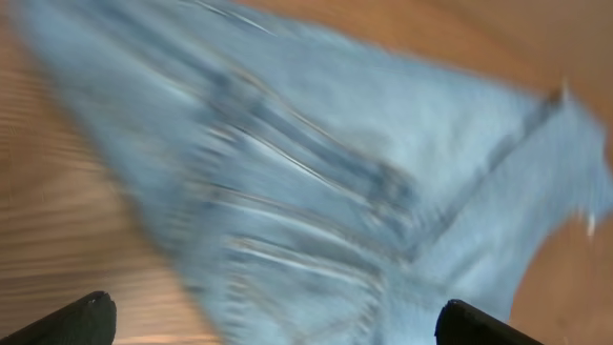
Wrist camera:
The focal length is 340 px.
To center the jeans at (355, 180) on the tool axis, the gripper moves 7.9 centimeters right and 7.2 centimeters down.
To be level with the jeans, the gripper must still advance 24.7 centimeters.
